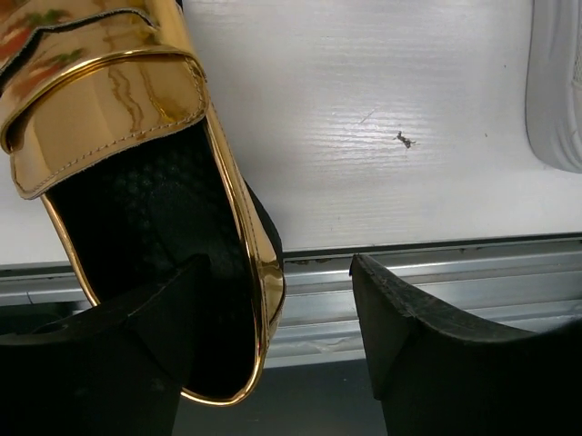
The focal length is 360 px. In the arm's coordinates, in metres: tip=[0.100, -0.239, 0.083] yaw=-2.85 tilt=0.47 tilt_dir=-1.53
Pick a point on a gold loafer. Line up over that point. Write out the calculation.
Gold loafer: at (102, 77)
Spot straight below the gripper: (268, 197)
Gap right in the image ≈ -0.054 m
Gap up in the image ≈ 0.073 m
Image right, in the arm's axes = (cos(yaw), sin(yaw)) = (cos(-2.85), sin(-2.85)) = (-0.958, -0.287)
Image up, in the arm's axes = (-sin(yaw), cos(yaw)) = (0.287, -0.958)
Move = gap right × image right + gap up × image up = -0.054 × (-0.958, -0.287) + 0.073 × (0.287, -0.958) = (0.073, -0.054) m
Target = tip + move = (0.100, -0.239) + (0.073, -0.054) = (0.173, -0.293) m
Distance to move = √(0.073² + (-0.054)²) = 0.091 m
Already lined up (within 0.02 m)? 0.091 ≥ 0.02, so no
